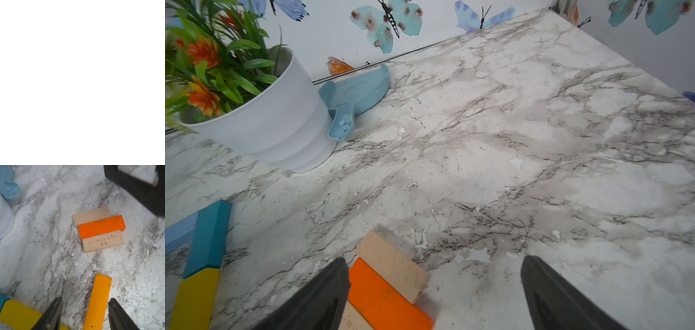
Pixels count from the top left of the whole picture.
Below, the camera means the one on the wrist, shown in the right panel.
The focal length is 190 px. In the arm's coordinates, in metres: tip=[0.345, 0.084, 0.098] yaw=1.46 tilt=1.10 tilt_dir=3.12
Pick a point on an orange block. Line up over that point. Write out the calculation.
Orange block: at (383, 294)
Going straight down, the gripper lands at: (451, 286)
Offset right in the image ≈ -0.060 m
Offset up in the image ≈ -0.007 m
Image right, in the arm's axes = (cos(yaw), sin(yaw)) = (cos(1.46), sin(1.46)) = (0.111, 0.994)
Image up, in the arm's axes = (-sin(yaw), cos(yaw)) = (-0.994, 0.111)
Move = offset right × image right + offset up × image up = -0.060 × (0.111, 0.994) + (-0.007) × (-0.994, 0.111) = (0.000, -0.060) m
Target = tip + move = (0.345, 0.084) + (0.000, -0.060) = (0.345, 0.024) m
Distance to move = √(0.000² + (-0.060)²) = 0.060 m
Lined up already (within 0.02 m)? 0.060 ≥ 0.02, so no
